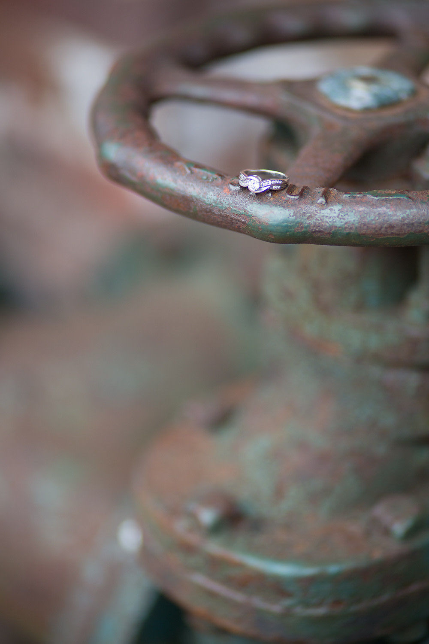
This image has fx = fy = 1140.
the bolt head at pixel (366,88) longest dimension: 5 cm.
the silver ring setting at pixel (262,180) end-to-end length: 2 cm.
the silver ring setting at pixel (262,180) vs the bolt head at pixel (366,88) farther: The bolt head.
